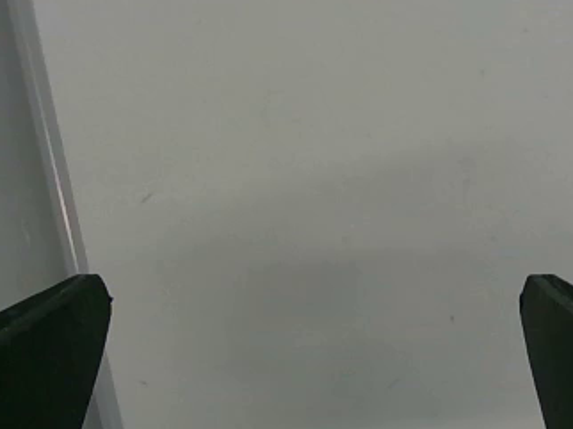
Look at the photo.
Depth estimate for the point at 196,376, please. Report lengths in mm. About 379 millimetres.
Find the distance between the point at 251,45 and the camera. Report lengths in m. About 0.341 metres.
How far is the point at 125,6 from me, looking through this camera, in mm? About 372 millimetres.
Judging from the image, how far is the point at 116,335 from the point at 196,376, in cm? About 5.6 centimetres.
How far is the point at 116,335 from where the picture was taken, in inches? About 15.8 inches.
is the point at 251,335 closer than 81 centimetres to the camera Yep.
